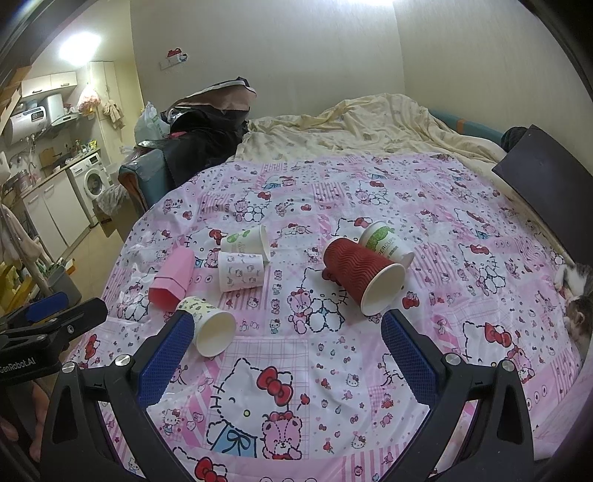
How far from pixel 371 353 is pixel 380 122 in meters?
1.402

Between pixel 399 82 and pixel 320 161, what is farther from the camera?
pixel 399 82

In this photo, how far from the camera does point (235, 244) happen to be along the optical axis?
0.402 m

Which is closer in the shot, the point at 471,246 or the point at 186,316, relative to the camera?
the point at 186,316

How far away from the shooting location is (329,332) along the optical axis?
299 millimetres

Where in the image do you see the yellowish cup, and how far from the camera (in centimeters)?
[208,323], 26.1 centimeters

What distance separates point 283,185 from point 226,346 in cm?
51.0

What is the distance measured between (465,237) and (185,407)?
23.03 inches

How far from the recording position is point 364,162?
799mm

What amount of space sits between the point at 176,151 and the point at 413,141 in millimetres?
1113

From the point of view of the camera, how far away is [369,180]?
25.15 inches

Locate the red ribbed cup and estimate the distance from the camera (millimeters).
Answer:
[365,276], 286 millimeters

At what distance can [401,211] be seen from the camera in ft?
1.633

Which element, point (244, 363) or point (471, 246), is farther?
point (471, 246)

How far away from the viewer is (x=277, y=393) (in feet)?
0.755

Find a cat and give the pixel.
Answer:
[575, 297]

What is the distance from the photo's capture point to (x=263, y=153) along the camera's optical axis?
1.047m

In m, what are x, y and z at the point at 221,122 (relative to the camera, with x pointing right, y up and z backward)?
(-0.357, 0.677, -1.086)

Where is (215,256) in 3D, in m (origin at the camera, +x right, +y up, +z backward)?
(-0.149, -0.021, -0.459)

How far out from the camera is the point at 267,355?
0.283 metres
